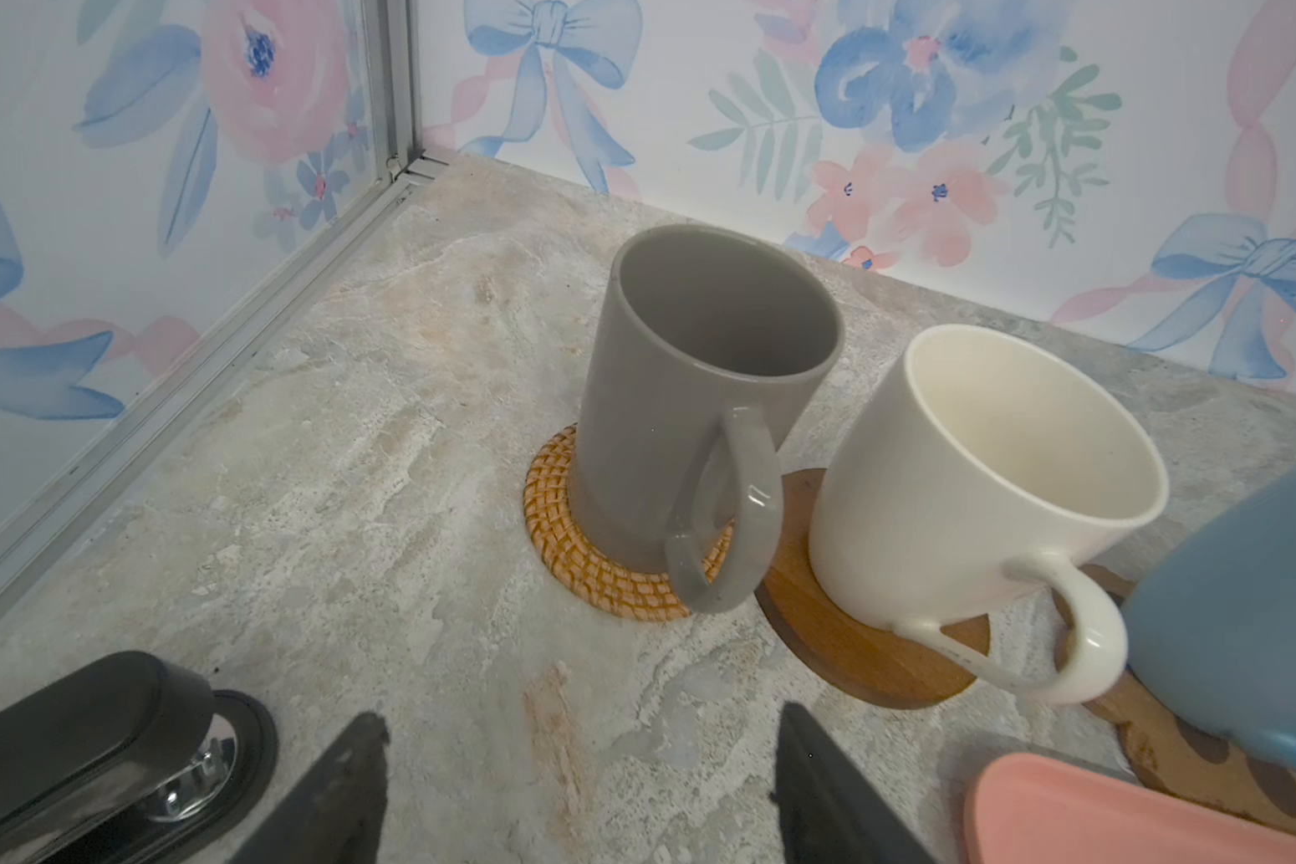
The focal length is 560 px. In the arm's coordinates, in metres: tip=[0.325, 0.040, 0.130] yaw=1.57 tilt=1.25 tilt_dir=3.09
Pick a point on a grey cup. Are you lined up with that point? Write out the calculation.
Grey cup: at (715, 277)
Spot straight below the gripper: (519, 858)
Error right in the picture ≈ 0.057 m
Error up in the picture ≈ 0.155 m
Picture right, in the arm's axes = (cos(yaw), sin(yaw)) = (cos(1.57), sin(1.57)) = (0.001, 1.000)
Picture up, in the arm's axes = (-sin(yaw), cos(yaw)) = (-1.000, 0.001)
Move = error right × picture right + error up × picture up = 0.057 × (0.001, 1.000) + 0.155 × (-1.000, 0.001) = (-0.155, 0.057) m
Goal = tip + move = (0.325, 0.040) + (-0.155, 0.057) = (0.170, 0.097) m
Distance to move = √((-0.155)² + 0.057²) = 0.165 m
Lined up (within 0.02 m)? 0.165 ≥ 0.02, so no
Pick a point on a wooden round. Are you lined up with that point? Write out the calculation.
Wooden round: at (882, 667)
Spot straight below the gripper: (519, 858)
Error right in the picture ≈ 0.142 m
Error up in the picture ≈ 0.059 m
Picture right, in the arm's axes = (cos(yaw), sin(yaw)) = (cos(1.57), sin(1.57)) = (0.001, 1.000)
Picture up, in the arm's axes = (-sin(yaw), cos(yaw)) = (-1.000, 0.001)
Move = error right × picture right + error up × picture up = 0.142 × (0.001, 1.000) + 0.059 × (-1.000, 0.001) = (-0.059, 0.142) m
Goal = tip + move = (0.325, 0.040) + (-0.059, 0.142) = (0.266, 0.182) m
Distance to move = √((-0.059)² + 0.142²) = 0.154 m
Lined up (within 0.02 m)? 0.154 ≥ 0.02, so no
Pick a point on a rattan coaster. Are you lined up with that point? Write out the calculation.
Rattan coaster: at (631, 595)
Spot straight below the gripper: (519, 858)
Error right in the picture ≈ 0.041 m
Error up in the picture ≈ 0.084 m
Picture right, in the arm's axes = (cos(yaw), sin(yaw)) = (cos(1.57), sin(1.57)) = (0.001, 1.000)
Picture up, in the arm's axes = (-sin(yaw), cos(yaw)) = (-1.000, 0.001)
Move = error right × picture right + error up × picture up = 0.041 × (0.001, 1.000) + 0.084 × (-1.000, 0.001) = (-0.084, 0.041) m
Goal = tip + move = (0.325, 0.040) + (-0.084, 0.041) = (0.241, 0.081) m
Distance to move = √((-0.084)² + 0.041²) = 0.093 m
Lined up (within 0.02 m)? 0.093 ≥ 0.02, so no
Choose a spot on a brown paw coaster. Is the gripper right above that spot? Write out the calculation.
Brown paw coaster: at (1189, 765)
Spot straight below the gripper: (519, 858)
Error right in the picture ≈ 0.266 m
Error up in the picture ≈ 0.032 m
Picture right, in the arm's axes = (cos(yaw), sin(yaw)) = (cos(1.57), sin(1.57)) = (0.001, 1.000)
Picture up, in the arm's axes = (-sin(yaw), cos(yaw)) = (-1.000, 0.001)
Move = error right × picture right + error up × picture up = 0.266 × (0.001, 1.000) + 0.032 × (-1.000, 0.001) = (-0.032, 0.266) m
Goal = tip + move = (0.325, 0.040) + (-0.032, 0.266) = (0.293, 0.306) m
Distance to move = √((-0.032)² + 0.266²) = 0.268 m
Lined up (within 0.02 m)? 0.268 ≥ 0.02, so no
